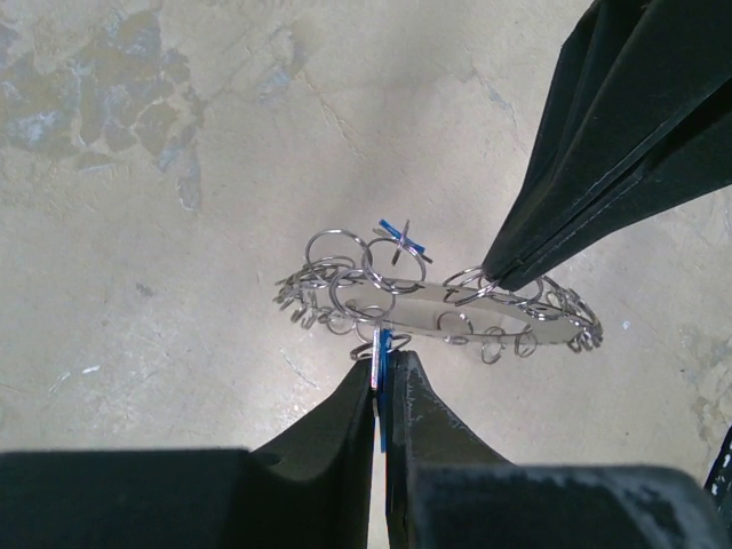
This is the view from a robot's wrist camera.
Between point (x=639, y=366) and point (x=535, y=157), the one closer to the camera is point (x=535, y=157).
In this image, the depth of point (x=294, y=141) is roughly 294 mm.
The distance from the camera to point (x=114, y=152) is 293 mm.
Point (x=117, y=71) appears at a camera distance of 293 mm.
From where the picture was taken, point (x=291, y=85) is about 294 mm away.
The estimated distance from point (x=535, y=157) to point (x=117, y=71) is 256 mm.
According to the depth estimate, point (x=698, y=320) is 297 mm from the camera.
